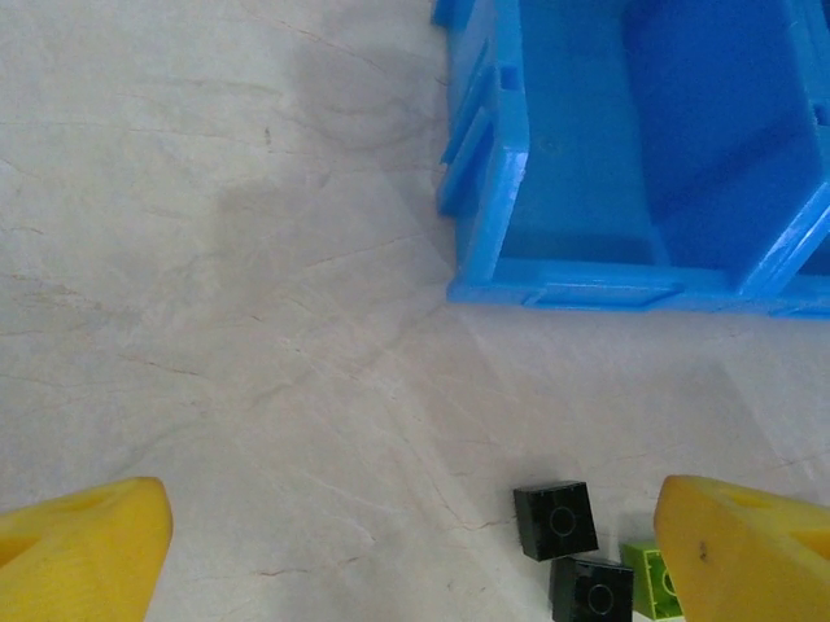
the black square lego at (554, 517) lateral side relative to the gripper: right
the lime-green brick lateral side relative to the gripper: right
the blue tray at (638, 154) lateral side relative to the gripper: right
forward reach from fingertips to the lime-green brick: 9.1 cm
Fingers up or down in cam image for the blue tray: up
